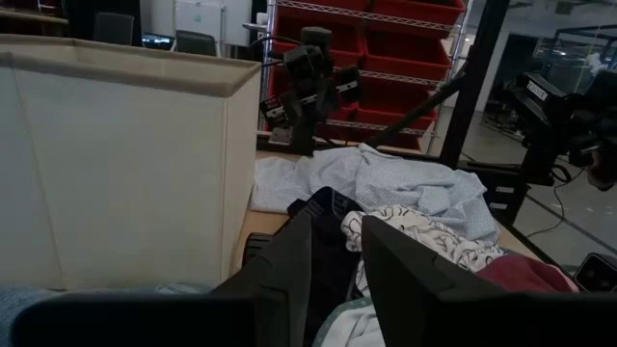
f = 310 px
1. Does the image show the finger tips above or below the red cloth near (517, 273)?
above
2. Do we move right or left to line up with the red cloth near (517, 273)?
right
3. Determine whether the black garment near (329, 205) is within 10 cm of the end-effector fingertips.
no
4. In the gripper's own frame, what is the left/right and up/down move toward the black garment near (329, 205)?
right by 1.4 cm / down by 12.8 cm
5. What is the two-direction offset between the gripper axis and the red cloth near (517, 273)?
right by 17.4 cm / down by 12.1 cm
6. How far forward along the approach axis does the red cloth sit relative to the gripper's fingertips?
13.5 cm
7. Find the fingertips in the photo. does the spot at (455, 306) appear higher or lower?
lower
